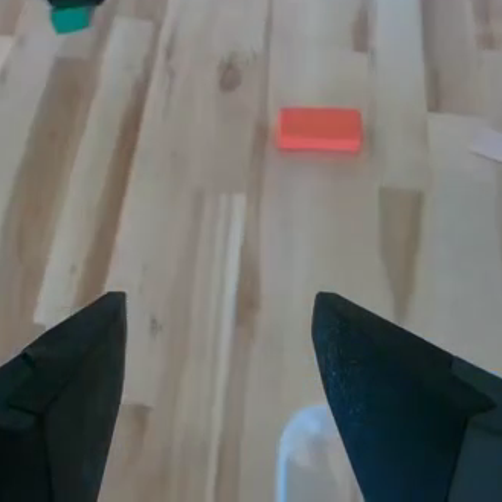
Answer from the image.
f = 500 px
### With 60 cm more along my pointing direction, would I still be short of the block @ (318, 128)? (Y/N)
N

### How far do I shift left or right to line up with the block @ (318, 128)? (Unit: cm) Reply in plain English.
Probably 8.9 cm to the right.

